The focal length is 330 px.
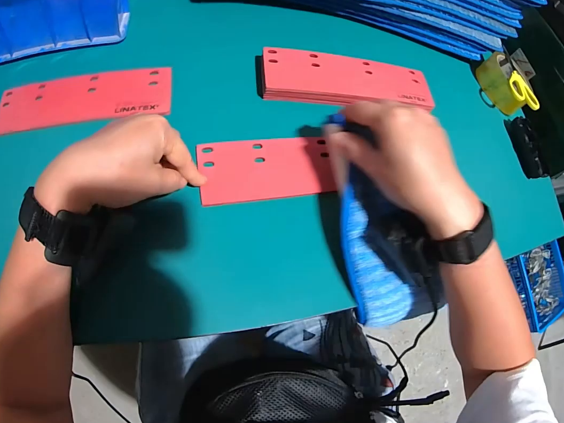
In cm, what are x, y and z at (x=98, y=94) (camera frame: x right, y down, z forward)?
(-19.8, -12.0, 29.3)

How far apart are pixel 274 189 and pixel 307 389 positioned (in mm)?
221

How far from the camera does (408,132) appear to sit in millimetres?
222

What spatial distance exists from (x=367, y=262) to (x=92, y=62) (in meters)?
0.416

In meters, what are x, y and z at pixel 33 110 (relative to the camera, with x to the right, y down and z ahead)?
(-0.273, -0.104, 0.267)

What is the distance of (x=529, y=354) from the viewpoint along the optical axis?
22.6 cm

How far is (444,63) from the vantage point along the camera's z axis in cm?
47.0

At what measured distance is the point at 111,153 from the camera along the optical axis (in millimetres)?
188

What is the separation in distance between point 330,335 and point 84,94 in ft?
1.564

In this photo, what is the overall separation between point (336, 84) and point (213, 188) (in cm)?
18.2

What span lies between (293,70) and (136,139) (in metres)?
0.207

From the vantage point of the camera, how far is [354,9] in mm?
400

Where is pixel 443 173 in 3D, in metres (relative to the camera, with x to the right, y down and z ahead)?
(0.118, -0.027, 0.218)

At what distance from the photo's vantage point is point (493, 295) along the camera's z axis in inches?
8.71

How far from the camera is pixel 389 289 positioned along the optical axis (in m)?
0.287

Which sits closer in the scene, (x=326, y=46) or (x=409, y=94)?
(x=409, y=94)

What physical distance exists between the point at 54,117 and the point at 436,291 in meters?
0.431

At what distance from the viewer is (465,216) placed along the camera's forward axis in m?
0.213

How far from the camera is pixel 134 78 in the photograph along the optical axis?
31.2 cm
